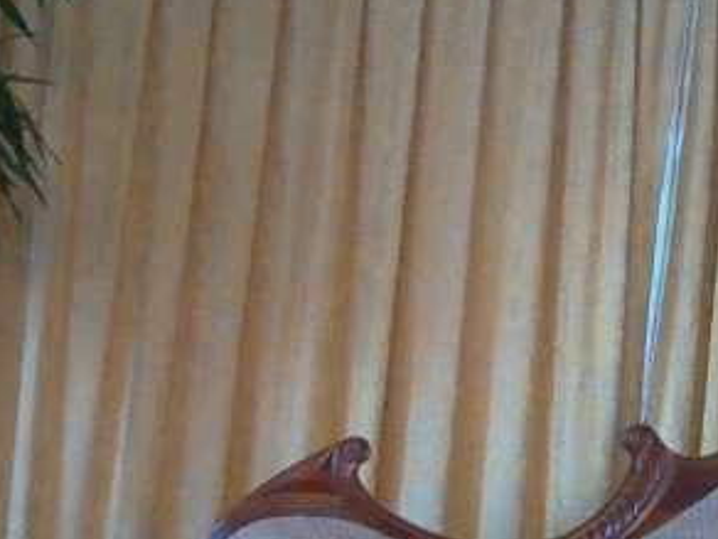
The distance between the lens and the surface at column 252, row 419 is 2.41 meters.
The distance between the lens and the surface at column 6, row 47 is 2.49 meters.
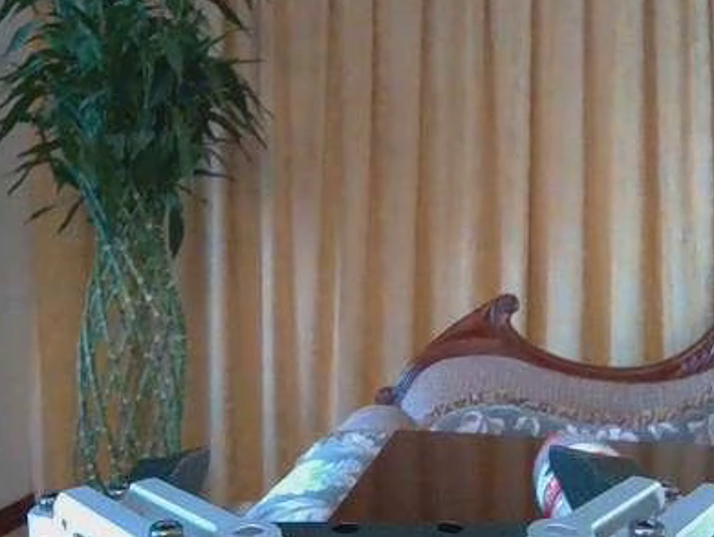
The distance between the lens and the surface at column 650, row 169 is 2.32 meters.
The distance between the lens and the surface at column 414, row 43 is 2.47 meters.
